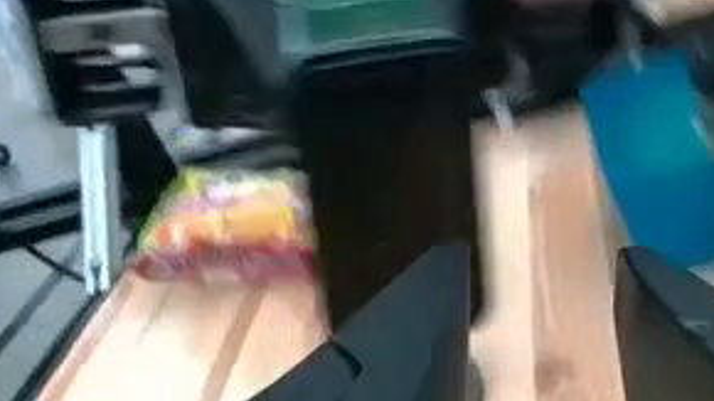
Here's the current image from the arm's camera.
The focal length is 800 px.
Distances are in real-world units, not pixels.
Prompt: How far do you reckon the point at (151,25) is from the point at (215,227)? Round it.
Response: 0.31 meters

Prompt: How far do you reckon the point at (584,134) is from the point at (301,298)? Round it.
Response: 0.22 meters

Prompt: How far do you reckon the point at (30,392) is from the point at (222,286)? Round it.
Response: 0.13 meters

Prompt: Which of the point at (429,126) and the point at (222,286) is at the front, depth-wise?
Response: the point at (429,126)

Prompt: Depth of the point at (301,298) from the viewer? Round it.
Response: 0.52 meters

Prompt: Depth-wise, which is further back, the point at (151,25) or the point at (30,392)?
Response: the point at (30,392)

